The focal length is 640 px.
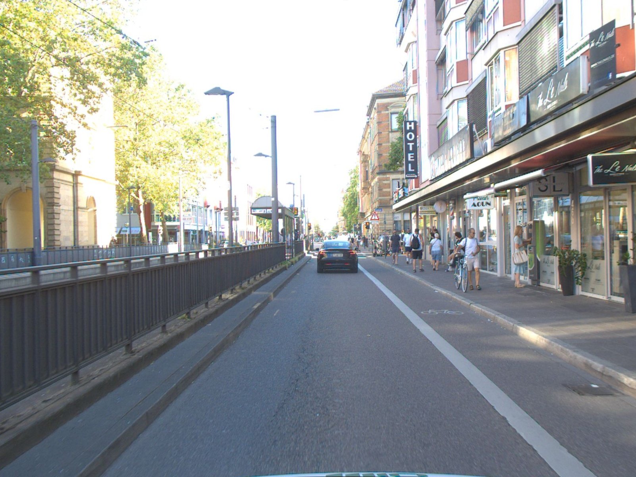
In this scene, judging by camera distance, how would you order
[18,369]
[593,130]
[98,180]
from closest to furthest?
[18,369] → [593,130] → [98,180]

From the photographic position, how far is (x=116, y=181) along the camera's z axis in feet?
207

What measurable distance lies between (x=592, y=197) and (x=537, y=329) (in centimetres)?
827

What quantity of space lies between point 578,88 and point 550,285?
646 centimetres

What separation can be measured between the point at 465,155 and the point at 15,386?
61.0 ft

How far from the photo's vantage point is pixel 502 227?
21.0 metres

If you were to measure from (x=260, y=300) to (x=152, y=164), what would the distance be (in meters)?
52.1

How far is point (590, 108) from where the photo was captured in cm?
1079

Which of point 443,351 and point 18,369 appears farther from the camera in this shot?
point 443,351

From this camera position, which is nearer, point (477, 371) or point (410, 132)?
point (477, 371)

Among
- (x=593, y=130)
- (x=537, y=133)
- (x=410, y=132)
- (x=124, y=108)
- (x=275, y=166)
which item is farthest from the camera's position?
(x=124, y=108)

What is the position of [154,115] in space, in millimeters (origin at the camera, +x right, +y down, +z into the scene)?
(-15146, -10817, 59908)

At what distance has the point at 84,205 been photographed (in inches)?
1923

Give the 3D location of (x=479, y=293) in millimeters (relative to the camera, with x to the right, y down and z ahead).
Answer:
(4117, 1335, 16190)

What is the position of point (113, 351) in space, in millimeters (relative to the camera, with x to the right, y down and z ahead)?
(-1928, 1019, 6132)

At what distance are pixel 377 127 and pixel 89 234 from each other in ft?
116

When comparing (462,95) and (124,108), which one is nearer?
(462,95)

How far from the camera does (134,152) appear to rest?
2541 inches

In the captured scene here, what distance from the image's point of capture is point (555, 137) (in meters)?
13.2

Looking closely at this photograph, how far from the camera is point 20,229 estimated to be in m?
46.2

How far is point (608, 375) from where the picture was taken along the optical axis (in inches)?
282

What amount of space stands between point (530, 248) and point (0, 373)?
1545 centimetres

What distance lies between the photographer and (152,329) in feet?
24.5
